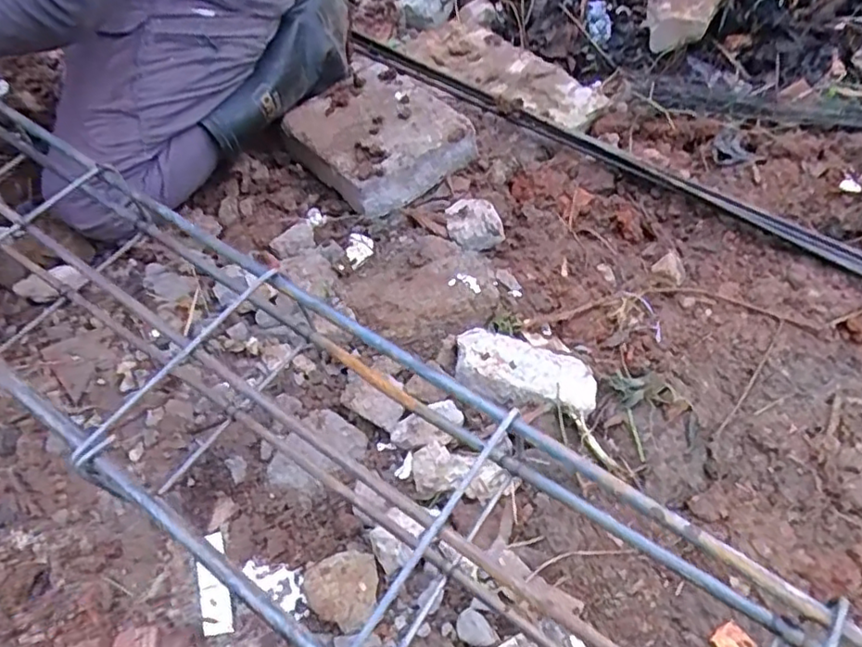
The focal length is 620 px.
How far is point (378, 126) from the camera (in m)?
0.907
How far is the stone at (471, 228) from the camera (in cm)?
85.2
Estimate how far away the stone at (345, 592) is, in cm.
58.2
